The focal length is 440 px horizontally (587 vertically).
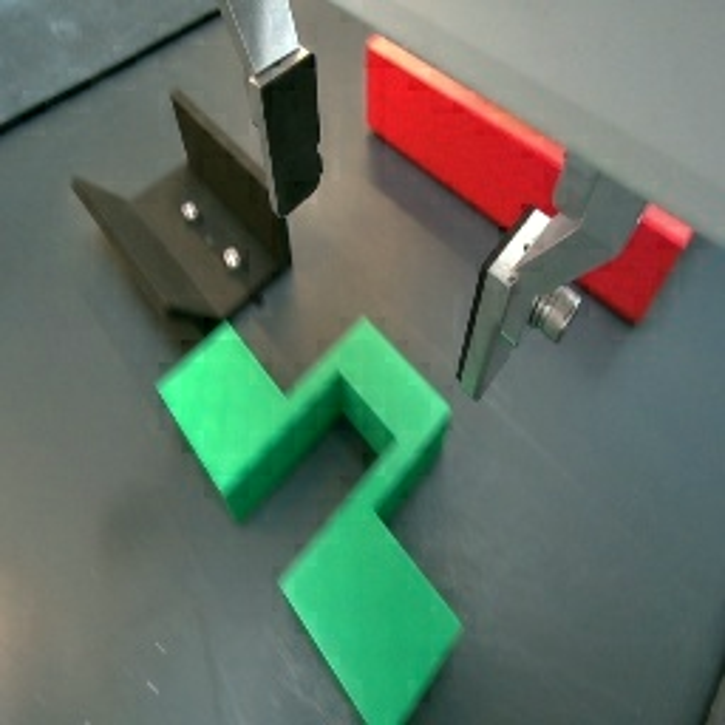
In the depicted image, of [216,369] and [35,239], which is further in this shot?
[35,239]

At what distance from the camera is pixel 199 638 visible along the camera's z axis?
199 millimetres

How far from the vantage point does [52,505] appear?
228 millimetres

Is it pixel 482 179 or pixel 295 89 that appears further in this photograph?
pixel 482 179

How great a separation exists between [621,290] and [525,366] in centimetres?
6.9

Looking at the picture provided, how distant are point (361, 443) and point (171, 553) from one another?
0.341ft

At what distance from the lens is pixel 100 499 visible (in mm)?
229

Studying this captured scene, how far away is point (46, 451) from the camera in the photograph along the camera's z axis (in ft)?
0.79

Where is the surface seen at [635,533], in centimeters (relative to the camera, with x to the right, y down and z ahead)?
(13.9, 6.4, 21.6)

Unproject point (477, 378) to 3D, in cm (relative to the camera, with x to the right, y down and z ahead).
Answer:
(3.9, 0.4, 14.1)

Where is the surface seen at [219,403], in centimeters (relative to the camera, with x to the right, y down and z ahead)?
(-6.7, 1.5, 21.8)

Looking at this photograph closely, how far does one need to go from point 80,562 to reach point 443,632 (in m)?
0.17

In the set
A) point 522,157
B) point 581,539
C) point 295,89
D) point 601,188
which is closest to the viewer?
point 601,188

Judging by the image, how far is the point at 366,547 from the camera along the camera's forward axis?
186mm

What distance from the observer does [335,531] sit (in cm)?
19.0

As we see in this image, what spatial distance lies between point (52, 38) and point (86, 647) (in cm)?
38.9

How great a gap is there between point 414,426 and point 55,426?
20.2 centimetres

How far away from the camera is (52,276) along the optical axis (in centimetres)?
30.0

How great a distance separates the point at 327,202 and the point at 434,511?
0.19 metres

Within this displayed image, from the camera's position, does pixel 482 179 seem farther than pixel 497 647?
Yes

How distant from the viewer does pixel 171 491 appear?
0.756 feet

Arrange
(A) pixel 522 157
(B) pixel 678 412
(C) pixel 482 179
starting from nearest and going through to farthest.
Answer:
(B) pixel 678 412, (A) pixel 522 157, (C) pixel 482 179

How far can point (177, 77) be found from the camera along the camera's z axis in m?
0.41
